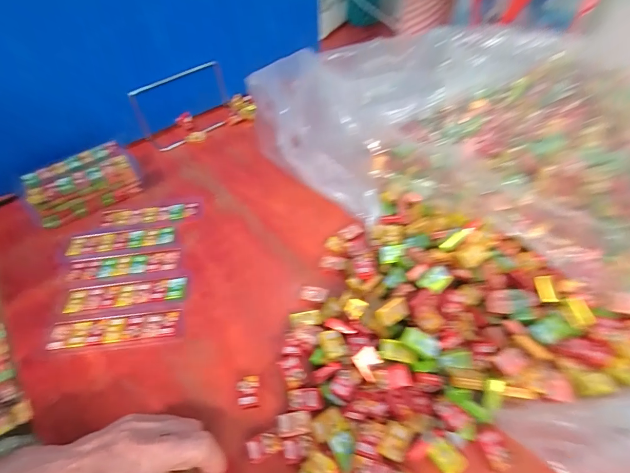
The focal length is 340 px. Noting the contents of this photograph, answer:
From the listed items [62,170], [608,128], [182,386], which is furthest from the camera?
[62,170]

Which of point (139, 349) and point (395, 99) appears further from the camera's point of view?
point (395, 99)

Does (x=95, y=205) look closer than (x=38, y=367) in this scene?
No

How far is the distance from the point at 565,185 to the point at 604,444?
9.37 inches

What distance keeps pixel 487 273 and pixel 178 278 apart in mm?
311

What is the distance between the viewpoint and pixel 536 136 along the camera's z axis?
383mm

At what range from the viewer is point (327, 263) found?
37.4 centimetres

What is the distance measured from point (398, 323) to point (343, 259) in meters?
0.10

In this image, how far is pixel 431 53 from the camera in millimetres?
372

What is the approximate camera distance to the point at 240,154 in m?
0.53

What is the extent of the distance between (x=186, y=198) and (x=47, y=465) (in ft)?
1.04

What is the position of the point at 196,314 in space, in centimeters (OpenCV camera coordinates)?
(-12.1, 8.0, 34.5)

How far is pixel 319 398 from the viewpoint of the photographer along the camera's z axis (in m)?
0.28

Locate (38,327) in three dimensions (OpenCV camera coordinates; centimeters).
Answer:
(-28.1, 9.3, 34.0)

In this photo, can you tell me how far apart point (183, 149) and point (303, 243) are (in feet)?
0.93

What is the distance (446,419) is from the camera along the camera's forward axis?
25.9 cm

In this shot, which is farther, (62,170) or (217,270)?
(62,170)

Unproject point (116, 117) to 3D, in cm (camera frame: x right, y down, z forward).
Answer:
(-30.7, -18.2, 53.7)

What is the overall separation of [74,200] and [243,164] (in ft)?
0.73

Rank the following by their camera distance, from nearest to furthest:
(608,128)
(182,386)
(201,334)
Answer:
(182,386) < (201,334) < (608,128)

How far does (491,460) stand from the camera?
24.6 centimetres

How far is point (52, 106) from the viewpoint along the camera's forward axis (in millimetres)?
512

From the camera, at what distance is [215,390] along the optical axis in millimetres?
294
